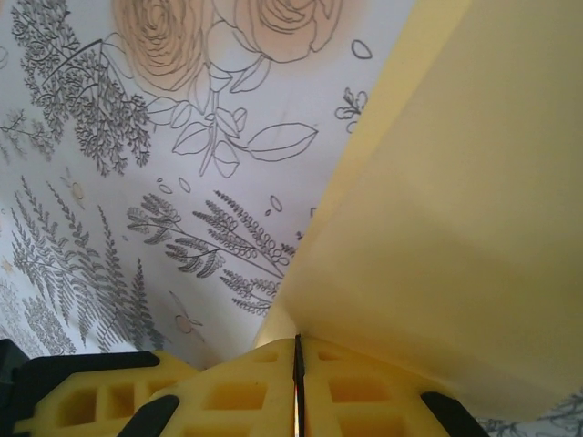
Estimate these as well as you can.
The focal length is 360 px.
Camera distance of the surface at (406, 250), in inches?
2.8 inches

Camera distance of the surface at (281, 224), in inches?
3.6 inches

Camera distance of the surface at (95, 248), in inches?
6.2 inches

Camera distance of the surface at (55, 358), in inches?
4.4 inches

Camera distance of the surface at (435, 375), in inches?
2.9 inches

